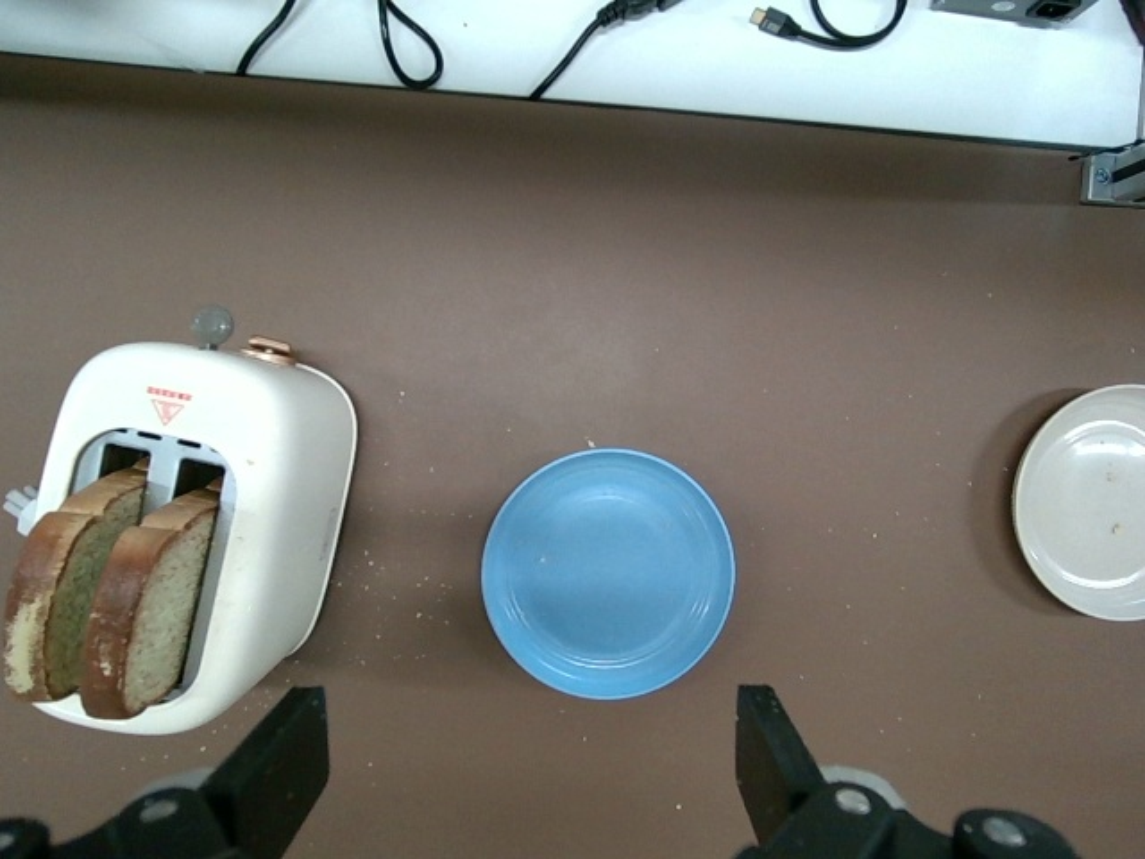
More than 10 in wide: is that true of the blue plate at pixel x=610, y=562? No
Which sits further from the lens, the blue plate at pixel x=610, y=562 or the toaster at pixel x=256, y=419? Of the toaster at pixel x=256, y=419 and the blue plate at pixel x=610, y=562, the one sitting further away is the blue plate.
Depth to the slice at pixel x=145, y=603, please. Use inches. In this image, the depth of the slice at pixel x=145, y=603 is roughly 13.0 in.
